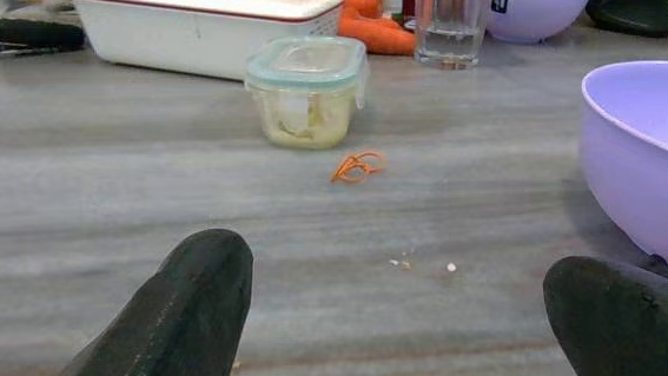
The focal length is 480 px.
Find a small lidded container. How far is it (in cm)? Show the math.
Pixel: (309, 90)
Opposite edges: (250, 92), (364, 92)
Size in the image = 364 - 250 = 114 px
Real size ~ 6.6 cm
Depth = focal length * real size / size in the image = 480 * 6.6 / 114 = 27.8 cm
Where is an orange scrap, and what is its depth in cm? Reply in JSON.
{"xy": [356, 167], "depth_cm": 27.5}
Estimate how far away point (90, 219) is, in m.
0.22
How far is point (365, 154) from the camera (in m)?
0.29
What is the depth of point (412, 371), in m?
0.16
